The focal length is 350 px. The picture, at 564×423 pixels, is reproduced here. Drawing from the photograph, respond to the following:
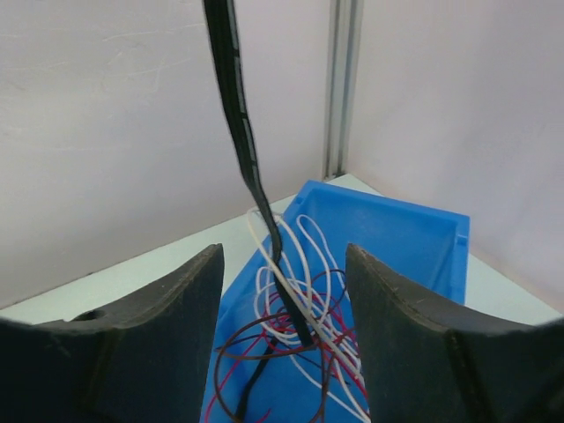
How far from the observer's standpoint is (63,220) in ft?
1.323

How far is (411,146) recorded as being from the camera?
45.6 cm

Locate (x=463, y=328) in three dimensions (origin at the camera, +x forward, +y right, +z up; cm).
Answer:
(6.2, 3.2, -2.1)

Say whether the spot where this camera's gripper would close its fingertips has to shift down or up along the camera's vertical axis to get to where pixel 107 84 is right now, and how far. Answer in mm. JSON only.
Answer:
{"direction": "up", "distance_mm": 153}

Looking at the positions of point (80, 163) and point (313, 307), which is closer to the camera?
point (313, 307)

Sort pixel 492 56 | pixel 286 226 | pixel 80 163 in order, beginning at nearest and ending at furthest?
pixel 286 226
pixel 492 56
pixel 80 163

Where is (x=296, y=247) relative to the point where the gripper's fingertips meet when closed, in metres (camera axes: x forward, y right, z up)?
(0.167, 0.011, -0.013)

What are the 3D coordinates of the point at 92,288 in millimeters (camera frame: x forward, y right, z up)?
(385, -217, -84)

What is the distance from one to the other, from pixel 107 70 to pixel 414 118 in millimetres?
358

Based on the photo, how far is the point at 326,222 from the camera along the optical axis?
0.351m

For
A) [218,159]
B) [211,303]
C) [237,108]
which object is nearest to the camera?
[237,108]

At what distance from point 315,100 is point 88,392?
0.508 m

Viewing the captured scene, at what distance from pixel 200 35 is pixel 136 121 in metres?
0.121

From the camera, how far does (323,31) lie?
1.523 ft

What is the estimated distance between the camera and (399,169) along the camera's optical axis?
48.7 centimetres

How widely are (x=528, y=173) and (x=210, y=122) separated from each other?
0.363 m

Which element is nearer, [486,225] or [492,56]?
[492,56]

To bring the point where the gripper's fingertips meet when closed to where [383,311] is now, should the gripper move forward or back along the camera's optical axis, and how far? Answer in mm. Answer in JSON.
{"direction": "back", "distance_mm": 56}

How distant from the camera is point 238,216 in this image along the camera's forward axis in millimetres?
489

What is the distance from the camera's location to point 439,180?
43.5 centimetres

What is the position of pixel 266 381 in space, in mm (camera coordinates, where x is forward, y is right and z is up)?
(293, -17, -143)

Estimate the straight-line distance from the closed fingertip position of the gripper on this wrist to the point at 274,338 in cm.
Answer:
17.6

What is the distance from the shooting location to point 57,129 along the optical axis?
0.355m

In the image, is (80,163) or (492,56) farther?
(80,163)

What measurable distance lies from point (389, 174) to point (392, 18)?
8.02 inches

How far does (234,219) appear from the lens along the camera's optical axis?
0.482 metres
